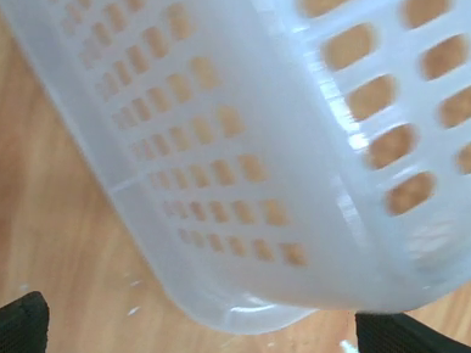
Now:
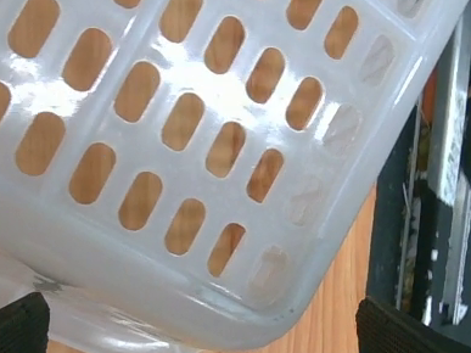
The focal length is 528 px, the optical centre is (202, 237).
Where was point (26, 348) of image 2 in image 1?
on the gripper
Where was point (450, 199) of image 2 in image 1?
out of view
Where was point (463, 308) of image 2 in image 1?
out of view
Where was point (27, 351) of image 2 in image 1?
on the gripper
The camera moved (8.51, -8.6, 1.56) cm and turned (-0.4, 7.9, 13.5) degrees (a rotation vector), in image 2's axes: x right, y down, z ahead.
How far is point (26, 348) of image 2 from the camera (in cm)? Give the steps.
Match in image 1: it moves with the camera, so can't triangulate
Estimated depth ≈ 12.9 cm
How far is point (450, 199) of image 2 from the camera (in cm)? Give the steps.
Match in image 1: out of view, so can't triangulate
Estimated depth ≈ 24.5 cm
